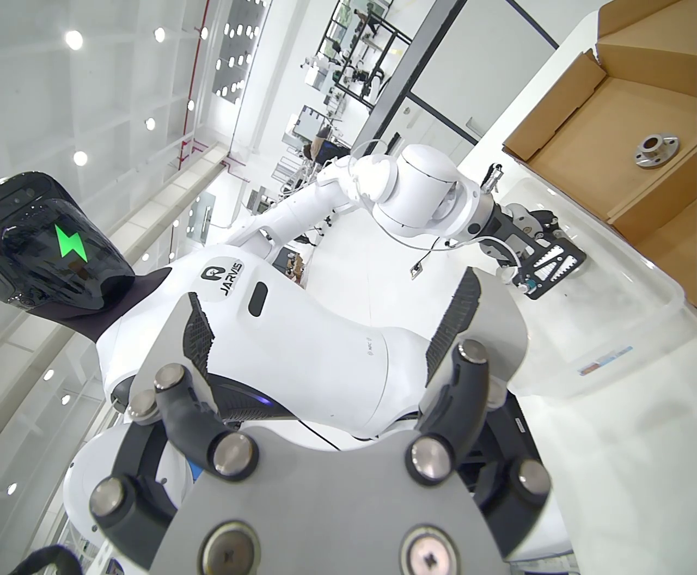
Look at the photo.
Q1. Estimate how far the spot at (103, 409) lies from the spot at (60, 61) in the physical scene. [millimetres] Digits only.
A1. 4544

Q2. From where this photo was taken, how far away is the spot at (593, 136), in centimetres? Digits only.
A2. 41.9

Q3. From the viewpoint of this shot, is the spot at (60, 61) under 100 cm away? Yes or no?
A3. No

